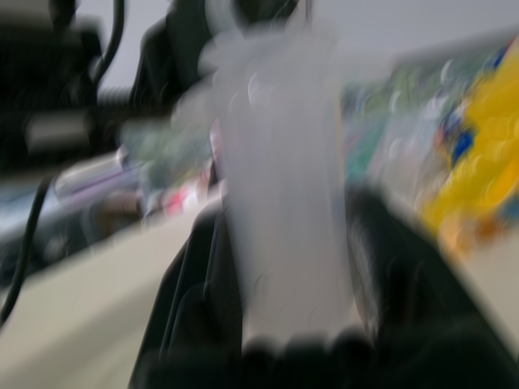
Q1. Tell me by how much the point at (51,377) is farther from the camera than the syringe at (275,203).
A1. 19.8 cm

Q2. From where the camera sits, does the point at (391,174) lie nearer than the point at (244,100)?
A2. No

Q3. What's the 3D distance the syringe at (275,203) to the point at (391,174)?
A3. 37.9 cm

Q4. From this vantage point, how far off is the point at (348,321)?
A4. 8.4 cm

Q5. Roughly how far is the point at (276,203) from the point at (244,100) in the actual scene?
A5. 2.5 cm

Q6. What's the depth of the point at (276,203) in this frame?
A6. 7.5 cm

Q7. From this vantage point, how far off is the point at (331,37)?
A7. 7.8 cm

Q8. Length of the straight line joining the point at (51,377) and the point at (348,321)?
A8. 30.3 cm

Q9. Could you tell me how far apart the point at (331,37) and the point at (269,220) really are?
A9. 4.7 cm

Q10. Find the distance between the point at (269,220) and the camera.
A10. 7.7 cm

